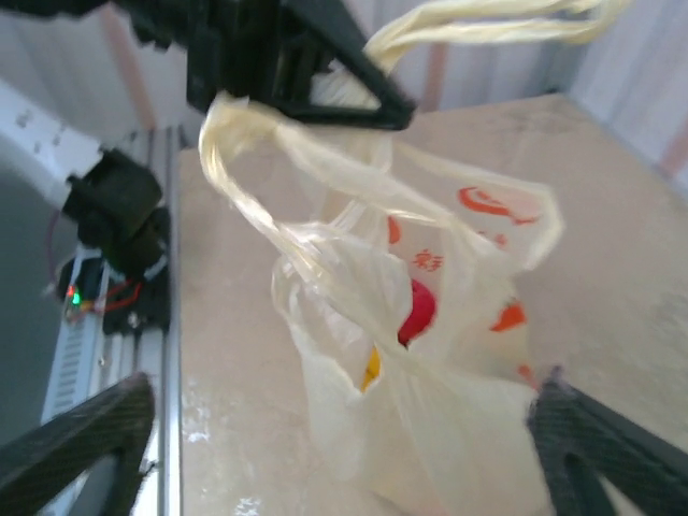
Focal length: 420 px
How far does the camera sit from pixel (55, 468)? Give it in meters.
Close to 0.063m.
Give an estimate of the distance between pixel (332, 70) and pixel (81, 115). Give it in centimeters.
About 64.3cm.
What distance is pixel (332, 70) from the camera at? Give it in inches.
It's roughly 8.7in from the lens.
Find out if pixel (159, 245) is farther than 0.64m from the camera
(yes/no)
no
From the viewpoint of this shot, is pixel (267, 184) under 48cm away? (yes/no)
no
